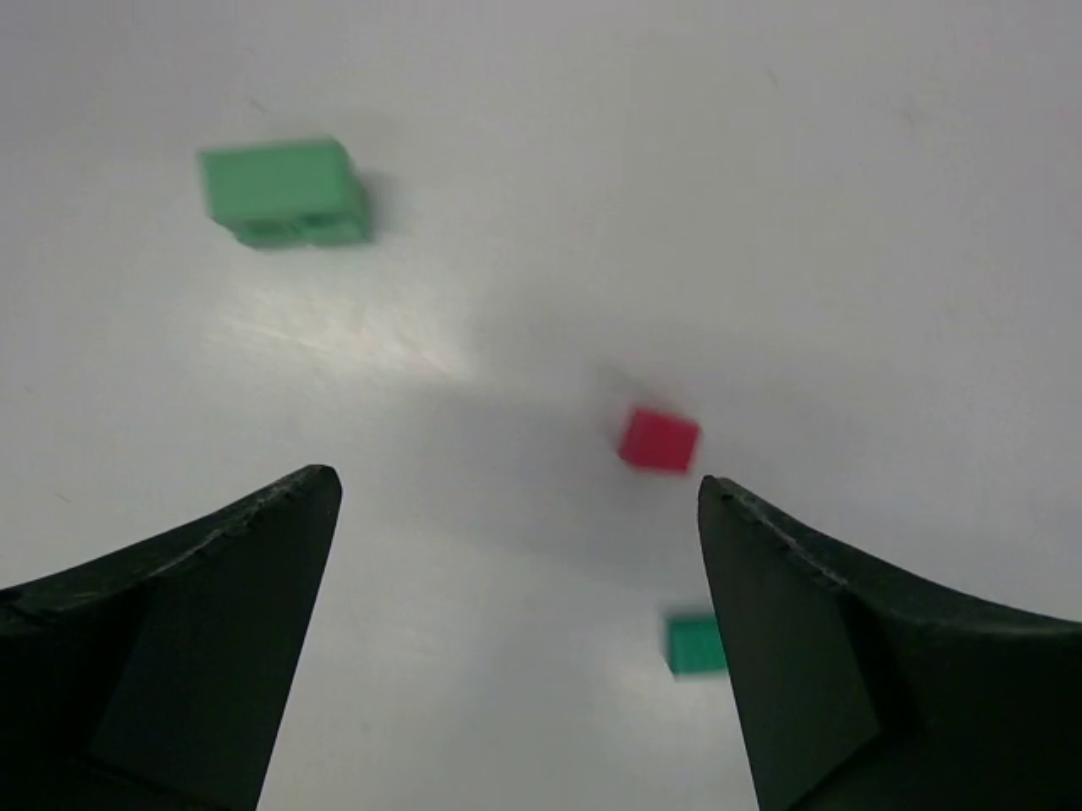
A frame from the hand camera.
Suppose the green block at (295, 193) moved straight down the image without any sideways drift. Would it end up in the left half of the frame?
yes
If this image were a map with north pointing down, which of the green block at (295, 193) or the red block at (660, 440) would lie further north?
the red block
Rotate the picture 90 degrees anticlockwise: which edge, bottom or top, is the green block at (295, 193) now closer to?
bottom
